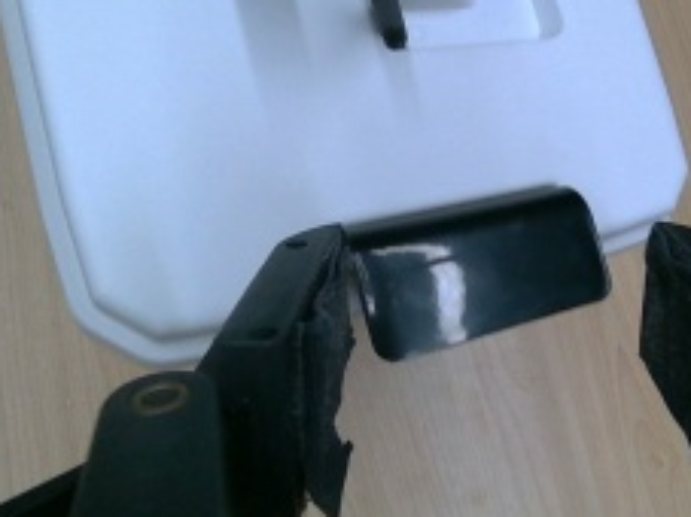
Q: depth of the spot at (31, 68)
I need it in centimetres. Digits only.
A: 15.7
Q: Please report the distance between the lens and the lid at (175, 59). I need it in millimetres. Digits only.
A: 160
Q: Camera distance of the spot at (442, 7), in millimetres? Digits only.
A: 188
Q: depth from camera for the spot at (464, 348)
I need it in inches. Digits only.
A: 12.6
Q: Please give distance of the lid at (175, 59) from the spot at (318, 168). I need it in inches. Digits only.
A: 1.6
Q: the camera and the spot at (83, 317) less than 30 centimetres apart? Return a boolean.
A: True
